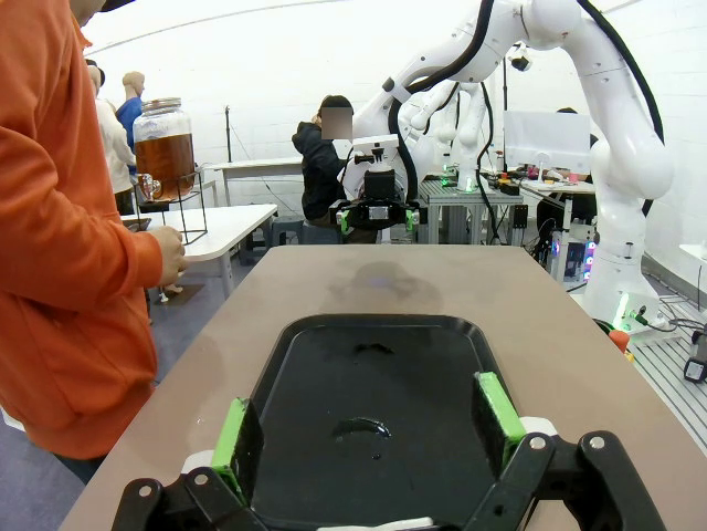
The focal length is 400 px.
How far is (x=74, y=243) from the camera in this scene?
32.0 centimetres

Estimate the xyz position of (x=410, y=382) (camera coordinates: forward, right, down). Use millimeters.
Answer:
(439, 54, 107)

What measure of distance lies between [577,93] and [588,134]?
74.00 inches

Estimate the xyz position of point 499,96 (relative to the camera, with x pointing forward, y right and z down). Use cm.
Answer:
(312.1, 122.2, -169.2)

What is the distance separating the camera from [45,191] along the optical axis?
0.923ft

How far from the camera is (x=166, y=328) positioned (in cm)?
241.5

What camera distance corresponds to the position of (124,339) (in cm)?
45.2

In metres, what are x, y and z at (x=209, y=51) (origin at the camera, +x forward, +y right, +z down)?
(3.431, -1.588, -2.452)

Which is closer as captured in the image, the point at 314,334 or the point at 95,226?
the point at 95,226

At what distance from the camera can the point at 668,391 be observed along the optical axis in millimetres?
526

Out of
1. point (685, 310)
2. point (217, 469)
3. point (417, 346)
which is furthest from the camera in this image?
point (685, 310)

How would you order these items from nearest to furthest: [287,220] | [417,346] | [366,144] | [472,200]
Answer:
[417,346] < [366,144] < [472,200] < [287,220]

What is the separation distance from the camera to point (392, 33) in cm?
336.4

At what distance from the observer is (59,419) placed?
1.205 ft

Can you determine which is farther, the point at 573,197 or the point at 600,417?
the point at 573,197

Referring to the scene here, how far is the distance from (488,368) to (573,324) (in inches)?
8.29

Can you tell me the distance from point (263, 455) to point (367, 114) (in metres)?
0.631

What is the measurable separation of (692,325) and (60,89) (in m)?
1.181

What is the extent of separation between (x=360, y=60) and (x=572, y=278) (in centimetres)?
280.0

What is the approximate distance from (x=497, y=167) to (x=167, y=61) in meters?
3.527

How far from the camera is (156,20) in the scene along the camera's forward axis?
3180 millimetres

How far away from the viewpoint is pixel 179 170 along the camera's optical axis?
2.939 ft

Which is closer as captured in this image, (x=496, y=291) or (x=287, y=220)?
(x=496, y=291)
